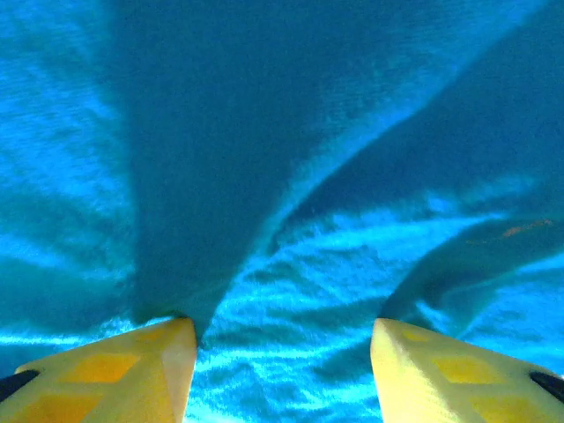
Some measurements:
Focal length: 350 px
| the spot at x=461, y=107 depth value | 2.4 in |
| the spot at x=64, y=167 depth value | 2.5 in |
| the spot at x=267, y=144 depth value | 2.5 in |
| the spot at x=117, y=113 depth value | 2.3 in |
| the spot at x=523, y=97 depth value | 2.4 in |
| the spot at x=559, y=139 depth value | 2.6 in |
